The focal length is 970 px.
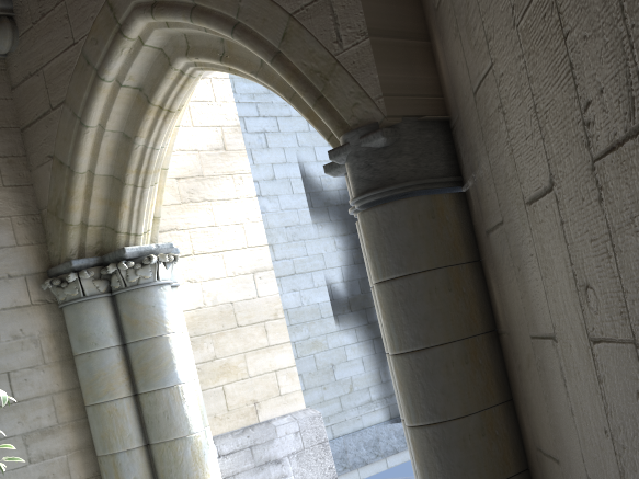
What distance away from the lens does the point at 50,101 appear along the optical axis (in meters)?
4.33

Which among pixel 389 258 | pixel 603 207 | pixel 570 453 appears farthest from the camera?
pixel 389 258

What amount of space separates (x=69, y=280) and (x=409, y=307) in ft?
6.23

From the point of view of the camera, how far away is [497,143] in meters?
2.50

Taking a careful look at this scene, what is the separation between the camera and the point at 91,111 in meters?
4.13

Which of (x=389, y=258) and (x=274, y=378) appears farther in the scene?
(x=274, y=378)

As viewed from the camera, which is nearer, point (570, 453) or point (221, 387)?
point (570, 453)

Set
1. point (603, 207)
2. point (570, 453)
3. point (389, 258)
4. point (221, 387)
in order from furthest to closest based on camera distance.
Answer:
1. point (221, 387)
2. point (389, 258)
3. point (570, 453)
4. point (603, 207)

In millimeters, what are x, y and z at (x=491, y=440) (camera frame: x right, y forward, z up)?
(539, 2979, -627)

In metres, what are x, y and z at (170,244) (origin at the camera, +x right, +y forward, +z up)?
(-0.67, 4.46, -0.03)

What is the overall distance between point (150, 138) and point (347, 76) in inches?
53.8

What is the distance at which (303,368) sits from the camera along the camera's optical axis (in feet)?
26.1

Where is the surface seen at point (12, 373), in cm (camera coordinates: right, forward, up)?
(-133, 423, -58)

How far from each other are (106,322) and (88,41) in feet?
3.94

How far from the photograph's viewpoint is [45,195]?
175 inches

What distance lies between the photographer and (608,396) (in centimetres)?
192

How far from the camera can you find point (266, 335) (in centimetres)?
524

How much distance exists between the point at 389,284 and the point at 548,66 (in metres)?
1.24

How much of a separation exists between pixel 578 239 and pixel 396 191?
1.13m

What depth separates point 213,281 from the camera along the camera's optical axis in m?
5.08

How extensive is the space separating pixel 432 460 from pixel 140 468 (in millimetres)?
1794

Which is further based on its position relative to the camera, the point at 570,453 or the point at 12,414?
the point at 12,414

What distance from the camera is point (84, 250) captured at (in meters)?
4.41
